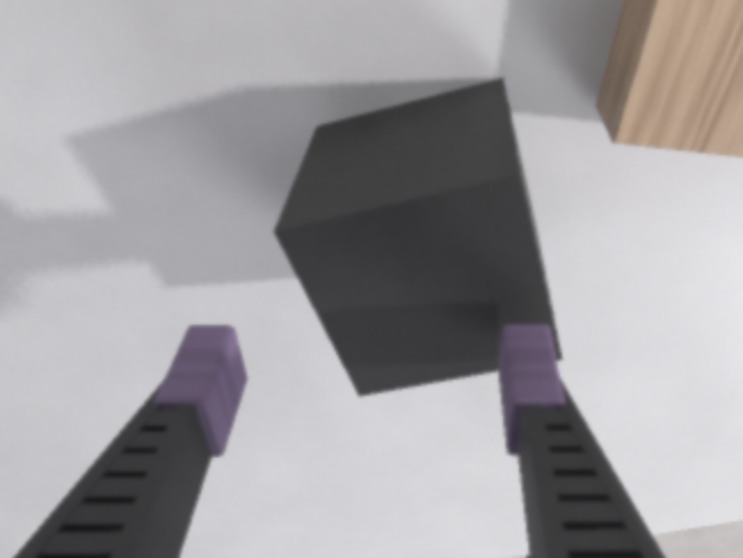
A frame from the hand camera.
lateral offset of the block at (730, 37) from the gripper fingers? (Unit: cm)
right by 7.3
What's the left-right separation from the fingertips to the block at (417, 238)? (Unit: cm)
right by 1.0
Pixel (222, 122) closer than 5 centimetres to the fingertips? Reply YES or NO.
NO
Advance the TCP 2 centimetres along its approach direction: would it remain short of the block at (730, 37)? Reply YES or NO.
YES
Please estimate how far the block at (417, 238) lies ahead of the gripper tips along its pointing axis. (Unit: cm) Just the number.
0.8
